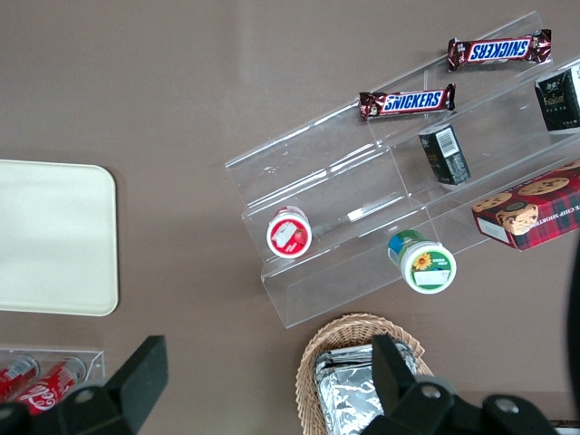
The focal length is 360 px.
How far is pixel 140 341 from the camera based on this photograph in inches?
24.62

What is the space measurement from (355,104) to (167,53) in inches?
11.55

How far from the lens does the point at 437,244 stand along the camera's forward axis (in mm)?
349

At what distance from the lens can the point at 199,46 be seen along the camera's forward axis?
21.27 inches

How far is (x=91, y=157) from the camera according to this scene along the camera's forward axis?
1.886ft

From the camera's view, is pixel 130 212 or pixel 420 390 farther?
pixel 130 212

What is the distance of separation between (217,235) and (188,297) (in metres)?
0.12

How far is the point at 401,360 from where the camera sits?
11.8 centimetres

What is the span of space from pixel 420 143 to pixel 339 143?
0.12 m

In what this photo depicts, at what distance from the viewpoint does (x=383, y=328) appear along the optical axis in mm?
591

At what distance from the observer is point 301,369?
595 millimetres

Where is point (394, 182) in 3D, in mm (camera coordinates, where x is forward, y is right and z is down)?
(572, 158, -51)

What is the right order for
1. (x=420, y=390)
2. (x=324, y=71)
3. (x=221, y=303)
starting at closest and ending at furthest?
(x=420, y=390)
(x=324, y=71)
(x=221, y=303)

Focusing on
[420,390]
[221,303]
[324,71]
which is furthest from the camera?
[221,303]

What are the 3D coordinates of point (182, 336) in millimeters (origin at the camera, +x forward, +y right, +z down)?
(623, -195, 211)

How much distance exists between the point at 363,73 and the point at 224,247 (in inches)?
13.80

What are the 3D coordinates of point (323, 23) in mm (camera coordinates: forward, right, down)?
(531, 40, -282)

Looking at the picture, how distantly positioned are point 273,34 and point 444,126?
285 mm

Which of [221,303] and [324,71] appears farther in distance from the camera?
[221,303]

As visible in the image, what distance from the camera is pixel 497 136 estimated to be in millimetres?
552

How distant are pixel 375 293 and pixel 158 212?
0.38m

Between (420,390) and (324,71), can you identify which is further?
(324,71)

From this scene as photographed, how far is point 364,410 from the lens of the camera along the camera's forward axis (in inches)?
20.98
